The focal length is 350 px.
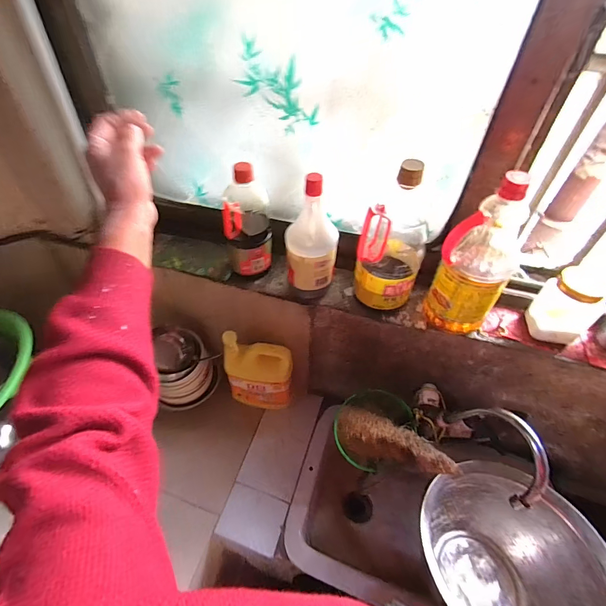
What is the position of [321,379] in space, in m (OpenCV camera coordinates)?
(0.038, 0.184, 0.829)

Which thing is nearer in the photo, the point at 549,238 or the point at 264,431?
the point at 264,431

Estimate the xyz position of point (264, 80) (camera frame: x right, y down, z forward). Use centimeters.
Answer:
(-6.2, -33.4, 53.4)

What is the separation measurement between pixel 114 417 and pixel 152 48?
0.574 meters

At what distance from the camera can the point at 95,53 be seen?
22.89 inches

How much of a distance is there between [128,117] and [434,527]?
2.792ft

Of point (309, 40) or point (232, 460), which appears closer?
point (309, 40)

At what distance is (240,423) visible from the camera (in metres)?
0.839

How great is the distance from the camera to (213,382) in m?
0.837

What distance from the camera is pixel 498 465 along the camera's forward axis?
2.148 ft

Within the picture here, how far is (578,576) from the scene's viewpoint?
23.41 inches

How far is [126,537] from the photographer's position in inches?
8.48

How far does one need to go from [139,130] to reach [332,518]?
868 mm

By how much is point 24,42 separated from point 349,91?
1.598 ft

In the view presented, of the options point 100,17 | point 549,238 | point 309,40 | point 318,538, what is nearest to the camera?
point 309,40

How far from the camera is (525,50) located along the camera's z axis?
17.13 inches

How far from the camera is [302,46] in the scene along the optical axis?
1.621 feet

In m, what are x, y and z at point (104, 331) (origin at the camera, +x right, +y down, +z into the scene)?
(-0.189, 0.028, 0.313)

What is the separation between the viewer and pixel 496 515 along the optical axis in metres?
0.675

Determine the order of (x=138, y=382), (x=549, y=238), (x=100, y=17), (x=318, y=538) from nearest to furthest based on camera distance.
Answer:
(x=138, y=382), (x=100, y=17), (x=318, y=538), (x=549, y=238)

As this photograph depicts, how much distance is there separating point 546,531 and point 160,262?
88.7cm

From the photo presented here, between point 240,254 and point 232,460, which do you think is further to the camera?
point 232,460

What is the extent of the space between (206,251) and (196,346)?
218 millimetres
